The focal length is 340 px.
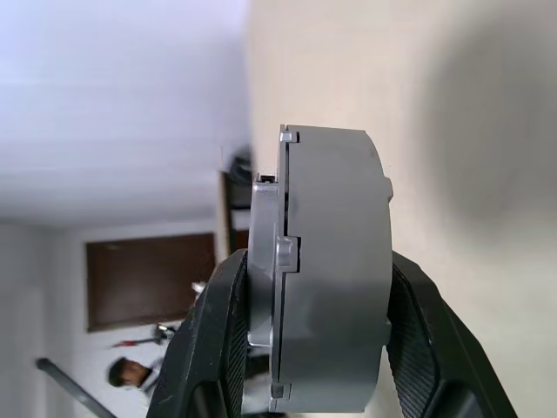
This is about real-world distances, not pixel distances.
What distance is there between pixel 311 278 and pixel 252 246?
1.8 centimetres

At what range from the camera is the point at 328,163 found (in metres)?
0.084

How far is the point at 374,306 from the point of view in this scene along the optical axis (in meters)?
0.073

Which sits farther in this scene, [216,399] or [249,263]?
[249,263]

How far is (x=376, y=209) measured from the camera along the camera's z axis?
77 mm

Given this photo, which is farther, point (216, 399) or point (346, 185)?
point (346, 185)

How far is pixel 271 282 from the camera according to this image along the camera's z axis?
8.1cm

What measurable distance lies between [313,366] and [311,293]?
0.71 inches

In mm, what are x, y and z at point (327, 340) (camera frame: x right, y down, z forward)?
(12, 29, 74)

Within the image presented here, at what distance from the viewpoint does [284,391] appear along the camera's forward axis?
0.079 metres

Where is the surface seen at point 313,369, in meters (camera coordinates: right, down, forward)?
(0.009, 0.036, 0.077)

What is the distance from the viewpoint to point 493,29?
134mm

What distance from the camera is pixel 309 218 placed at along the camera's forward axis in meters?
0.075

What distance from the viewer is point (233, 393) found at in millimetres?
65

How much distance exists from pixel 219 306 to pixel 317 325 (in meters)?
0.021

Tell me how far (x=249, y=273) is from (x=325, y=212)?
23 millimetres

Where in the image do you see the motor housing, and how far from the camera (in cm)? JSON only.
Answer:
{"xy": [335, 271], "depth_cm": 7.2}
